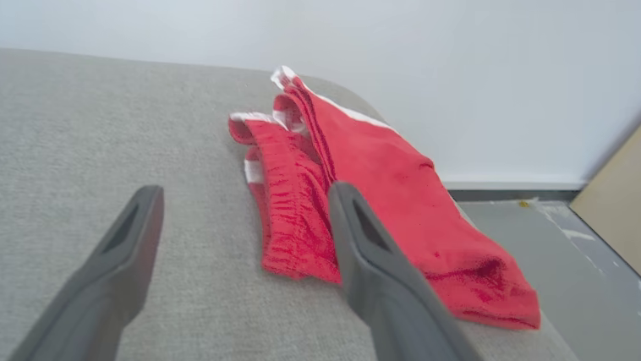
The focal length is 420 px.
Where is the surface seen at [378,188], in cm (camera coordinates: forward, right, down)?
(29.0, 3.9, 0.6)

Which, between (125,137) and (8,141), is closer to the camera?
(8,141)

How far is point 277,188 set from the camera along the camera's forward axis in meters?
0.24

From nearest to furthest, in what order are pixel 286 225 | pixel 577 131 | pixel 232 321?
pixel 232 321, pixel 286 225, pixel 577 131

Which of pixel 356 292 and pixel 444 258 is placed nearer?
pixel 356 292

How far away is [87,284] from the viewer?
0.236ft

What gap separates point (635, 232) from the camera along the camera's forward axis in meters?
0.99

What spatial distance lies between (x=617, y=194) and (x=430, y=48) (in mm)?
652

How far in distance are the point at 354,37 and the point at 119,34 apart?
32.8 centimetres

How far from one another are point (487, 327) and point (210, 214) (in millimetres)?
186

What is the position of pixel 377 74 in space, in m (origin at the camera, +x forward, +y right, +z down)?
(0.677, 0.089, -0.166)

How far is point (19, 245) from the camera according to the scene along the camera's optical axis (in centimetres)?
18.8

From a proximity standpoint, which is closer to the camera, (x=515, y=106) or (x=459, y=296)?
(x=459, y=296)

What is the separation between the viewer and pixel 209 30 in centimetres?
54.8

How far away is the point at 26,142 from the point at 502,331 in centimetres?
32.5

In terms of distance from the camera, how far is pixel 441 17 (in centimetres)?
64.8

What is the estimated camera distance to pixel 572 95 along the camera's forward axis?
2.764 ft

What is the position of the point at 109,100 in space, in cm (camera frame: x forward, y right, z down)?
(31.1, -16.6, -6.4)

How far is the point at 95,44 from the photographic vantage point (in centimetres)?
50.7

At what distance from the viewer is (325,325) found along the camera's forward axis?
22.8 cm

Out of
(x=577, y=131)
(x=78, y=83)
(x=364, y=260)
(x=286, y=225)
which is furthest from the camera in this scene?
(x=577, y=131)

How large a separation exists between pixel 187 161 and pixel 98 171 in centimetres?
6.1

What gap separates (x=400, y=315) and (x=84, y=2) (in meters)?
0.55
